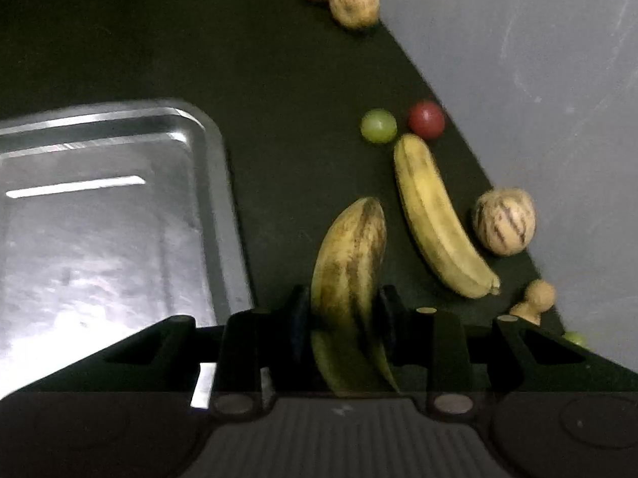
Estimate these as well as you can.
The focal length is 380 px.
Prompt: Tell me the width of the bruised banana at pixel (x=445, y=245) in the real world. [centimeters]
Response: Probably around 3.2 cm.

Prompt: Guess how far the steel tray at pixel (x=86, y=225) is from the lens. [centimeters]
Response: The camera is 18.6 cm from the steel tray at pixel (x=86, y=225).

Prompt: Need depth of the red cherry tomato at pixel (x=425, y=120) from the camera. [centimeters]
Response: That's 30.0 cm.

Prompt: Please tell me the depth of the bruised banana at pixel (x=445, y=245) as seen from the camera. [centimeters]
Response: Depth: 23.1 cm.

